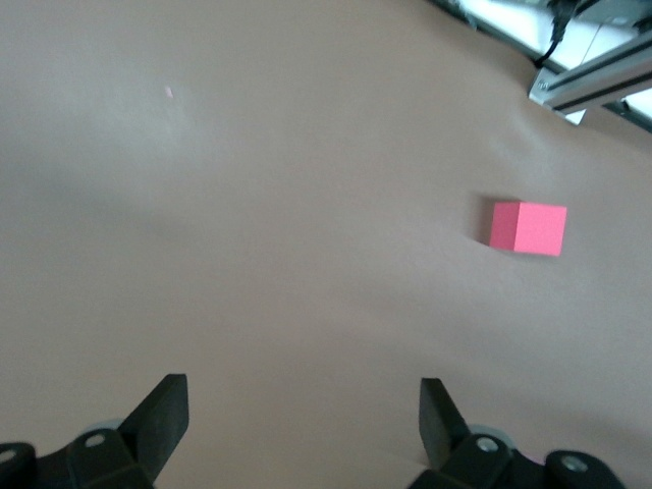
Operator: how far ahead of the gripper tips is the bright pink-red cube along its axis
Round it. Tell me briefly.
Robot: Something like 12 inches.
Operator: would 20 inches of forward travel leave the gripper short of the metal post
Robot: no
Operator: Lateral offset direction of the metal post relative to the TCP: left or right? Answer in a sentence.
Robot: I'm going with right.
